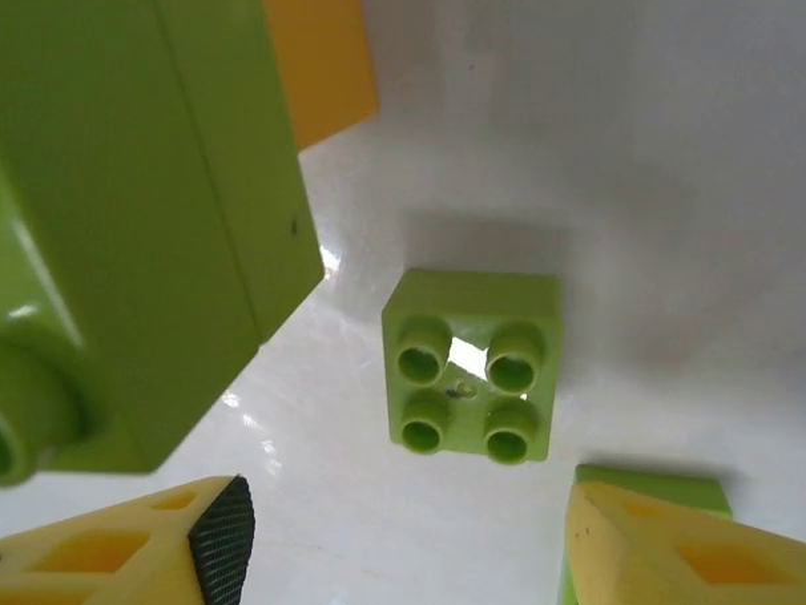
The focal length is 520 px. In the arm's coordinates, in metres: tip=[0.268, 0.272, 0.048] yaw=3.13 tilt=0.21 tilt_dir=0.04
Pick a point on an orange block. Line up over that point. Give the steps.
Orange block: pixel (321, 63)
Where the gripper would land: (418, 464)
Offset right in the image ≈ -0.017 m
Offset up in the image ≈ 0.071 m
Image right, in the arm's axes = (cos(yaw), sin(yaw)) = (cos(3.13), sin(3.13)) = (-1.000, 0.012)
Image up, in the arm's axes = (-sin(yaw), cos(yaw)) = (-0.012, -1.000)
Move = offset right * image right + offset up * image up = -0.017 * (-1.000, 0.012) + 0.071 * (-0.012, -1.000) = (0.016, -0.071) m
Target = tip + move = (0.268, 0.272) + (0.016, -0.071) = (0.284, 0.201) m
Length of the move = sqrt(0.016^2 + (-0.071)^2) = 0.073 m
Lined up already (within 0.02 m)? 0.073 >= 0.02, so no
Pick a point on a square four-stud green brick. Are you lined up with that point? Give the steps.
Square four-stud green brick: pixel (472, 382)
Where the gripper would land: (418, 464)
Offset right in the image ≈ 0.010 m
Offset up in the image ≈ 0.018 m
Image right, in the arm's axes = (cos(yaw), sin(yaw)) = (cos(3.13), sin(3.13)) = (-1.000, 0.012)
Image up, in the arm's axes = (-sin(yaw), cos(yaw)) = (-0.012, -1.000)
Move = offset right * image right + offset up * image up = 0.010 * (-1.000, 0.012) + 0.018 * (-0.012, -1.000) = (-0.010, -0.018) m
Target = tip + move = (0.268, 0.272) + (-0.010, -0.018) = (0.258, 0.254) m
Length of the move = sqrt((-0.010)^2 + (-0.018)^2) = 0.021 m
Lined up (within 0.02 m)? 0.021 >= 0.02, so no
